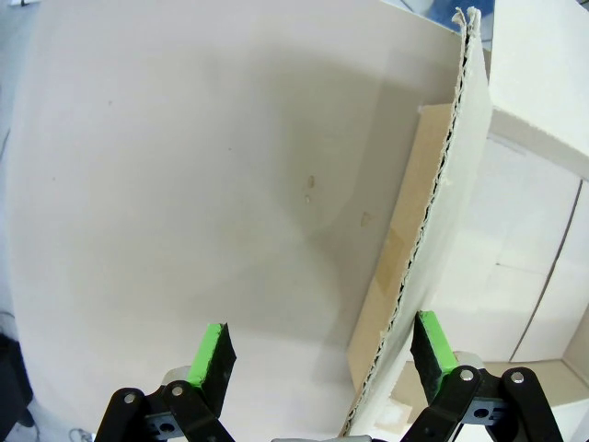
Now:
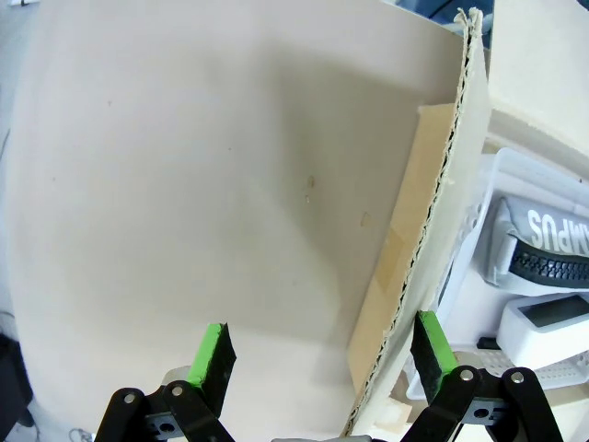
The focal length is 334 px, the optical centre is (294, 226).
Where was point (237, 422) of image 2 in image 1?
[237, 422]
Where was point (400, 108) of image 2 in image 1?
[401, 108]
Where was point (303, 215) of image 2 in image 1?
[303, 216]
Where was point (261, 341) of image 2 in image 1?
[261, 341]
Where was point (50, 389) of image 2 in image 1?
[49, 389]
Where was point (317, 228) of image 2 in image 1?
[317, 229]
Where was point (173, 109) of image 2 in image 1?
[172, 109]
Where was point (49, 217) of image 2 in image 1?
[48, 217]
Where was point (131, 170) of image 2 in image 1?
[130, 171]
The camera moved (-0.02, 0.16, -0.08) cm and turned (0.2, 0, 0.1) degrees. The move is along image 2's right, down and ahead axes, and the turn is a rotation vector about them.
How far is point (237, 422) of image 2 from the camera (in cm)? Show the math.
Same point in image 1: (237, 422)
Lens distortion: too large to triangulate
Depth by eye ≈ 35.5 cm
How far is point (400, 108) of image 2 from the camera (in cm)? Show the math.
Same point in image 1: (401, 108)
Lens distortion: too large to triangulate
Depth by eye ≈ 26.0 cm
